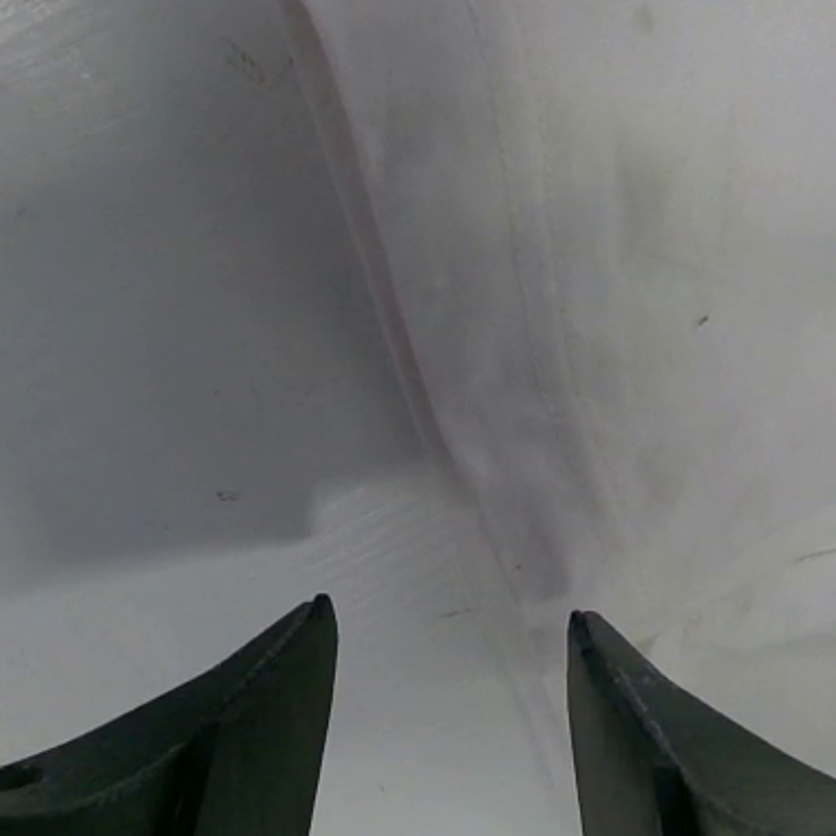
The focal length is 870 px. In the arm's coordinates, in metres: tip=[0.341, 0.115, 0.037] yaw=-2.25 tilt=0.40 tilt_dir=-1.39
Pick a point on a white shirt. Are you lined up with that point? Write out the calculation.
White shirt: pixel (775, 320)
Where the gripper would land: (417, 534)
Error right in the image ≈ 0.070 m
Error up in the image ≈ 0.040 m
Image right, in the arm's axes = (cos(yaw), sin(yaw)) = (cos(-2.25), sin(-2.25)) = (-0.628, -0.778)
Image up, in the arm's axes = (-sin(yaw), cos(yaw)) = (0.778, -0.628)
Move = error right · image right + error up · image up = 0.070 · (-0.628, -0.778) + 0.040 · (0.778, -0.628) = (-0.013, -0.080) m
New position = tip + move = (0.341, 0.115) + (-0.013, -0.080) = (0.328, 0.035) m
Length of the move = √((-0.013)² + (-0.080)²) = 0.081 m
Lined up (within 0.02 m)? 0.081 ≥ 0.02, so no
